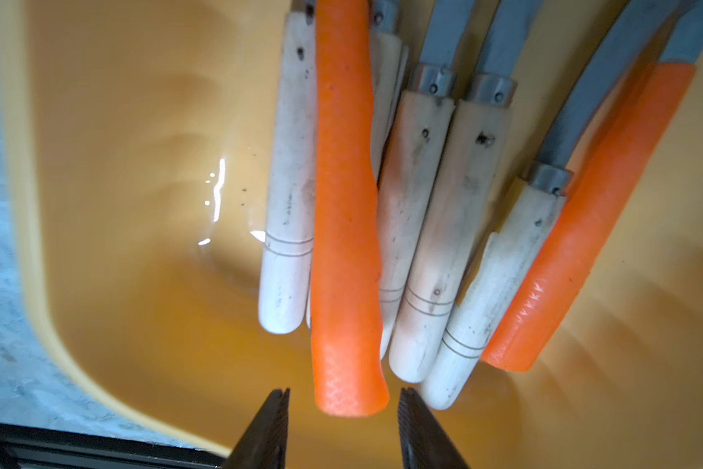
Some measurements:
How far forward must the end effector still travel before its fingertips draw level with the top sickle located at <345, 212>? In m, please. 0.029 metres
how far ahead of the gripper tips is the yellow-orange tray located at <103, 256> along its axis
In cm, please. 2.3 centimetres
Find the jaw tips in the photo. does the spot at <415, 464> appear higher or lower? lower
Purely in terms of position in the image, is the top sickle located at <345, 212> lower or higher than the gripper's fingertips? higher
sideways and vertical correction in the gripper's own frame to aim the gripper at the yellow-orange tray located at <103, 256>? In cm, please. left: 8.4 centimetres, up: 4.0 centimetres
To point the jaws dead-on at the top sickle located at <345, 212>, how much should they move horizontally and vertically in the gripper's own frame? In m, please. right: 0.002 metres, up: 0.053 metres
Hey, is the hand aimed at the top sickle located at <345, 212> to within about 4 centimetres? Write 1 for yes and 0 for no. 0
